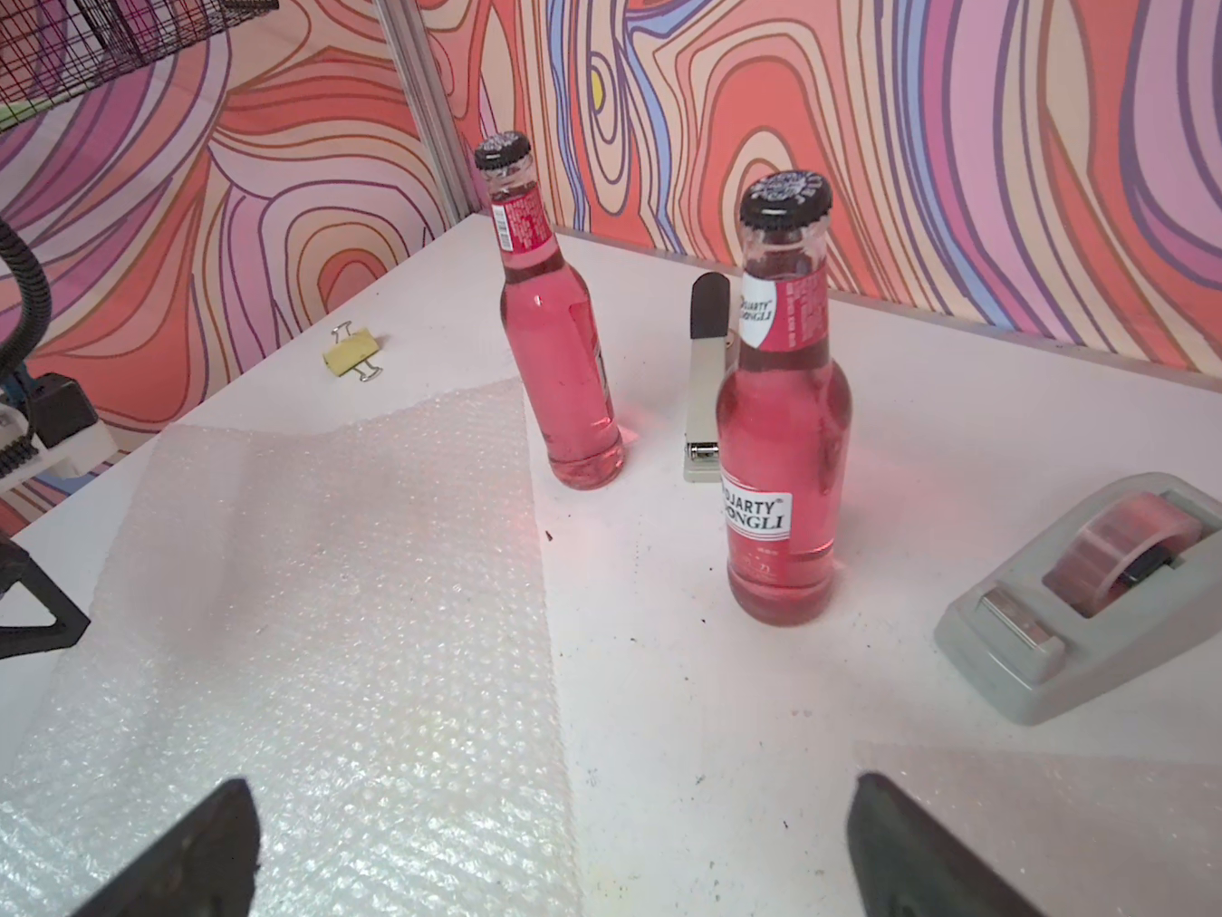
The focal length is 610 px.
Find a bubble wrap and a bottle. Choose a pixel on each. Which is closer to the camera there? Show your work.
Bubble wrap: at (318, 642), depth ≈ 39.2 cm
Bottle: at (783, 409), depth ≈ 23.6 cm
Compare the depths: 23.6 < 39.2
Closer to the camera: bottle
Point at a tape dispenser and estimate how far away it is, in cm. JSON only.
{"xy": [1121, 586], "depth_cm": 26.6}
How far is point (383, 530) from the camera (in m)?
0.45
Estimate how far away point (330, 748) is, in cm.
34.1
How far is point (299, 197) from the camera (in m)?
0.71
